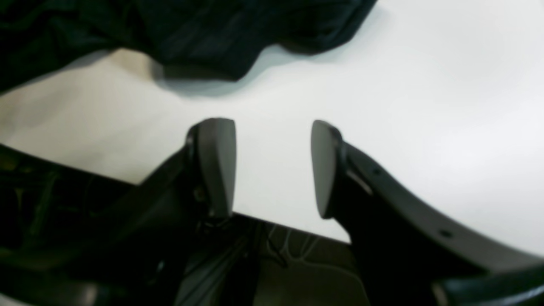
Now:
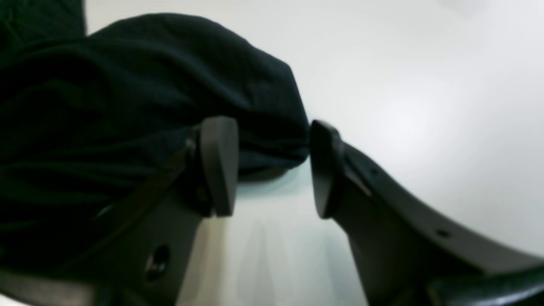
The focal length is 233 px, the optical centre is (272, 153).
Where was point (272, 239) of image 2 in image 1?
hidden
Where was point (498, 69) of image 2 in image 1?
out of view
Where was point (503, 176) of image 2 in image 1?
out of view
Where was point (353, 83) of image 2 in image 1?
[492, 58]
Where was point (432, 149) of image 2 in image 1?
out of view
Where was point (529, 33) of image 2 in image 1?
out of view
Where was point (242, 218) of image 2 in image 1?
hidden
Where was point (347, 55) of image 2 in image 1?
[492, 29]
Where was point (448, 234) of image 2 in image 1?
on the gripper
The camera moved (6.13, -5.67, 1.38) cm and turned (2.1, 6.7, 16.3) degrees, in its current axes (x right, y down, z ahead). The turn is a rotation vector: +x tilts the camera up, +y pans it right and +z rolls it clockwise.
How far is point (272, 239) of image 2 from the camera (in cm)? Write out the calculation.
In image 1: hidden, so can't triangulate
Depth ≈ 17.3 cm
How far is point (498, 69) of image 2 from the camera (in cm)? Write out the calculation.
In image 1: out of view, so can't triangulate
Depth ≈ 20.2 cm
